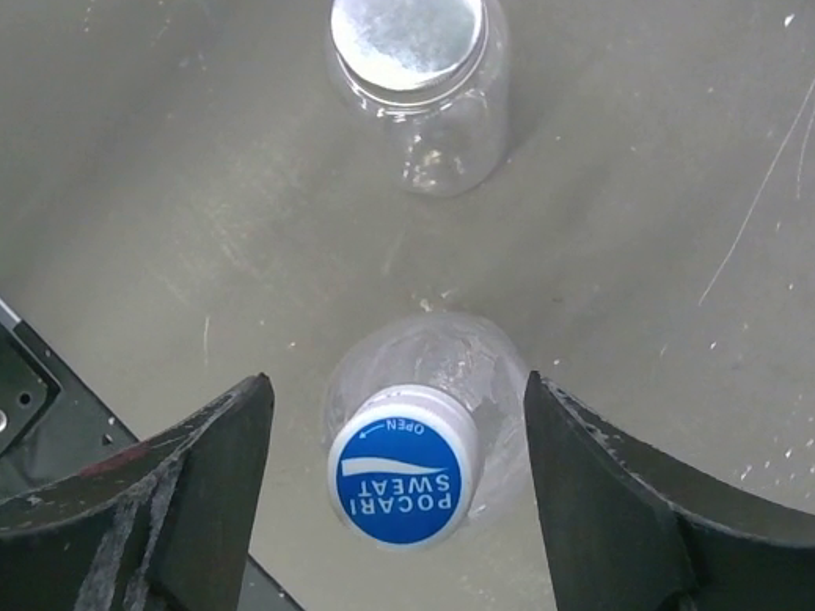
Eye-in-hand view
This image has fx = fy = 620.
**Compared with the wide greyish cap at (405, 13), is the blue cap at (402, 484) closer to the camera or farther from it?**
Closer

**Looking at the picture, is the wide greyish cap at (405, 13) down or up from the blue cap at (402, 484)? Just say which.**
Up

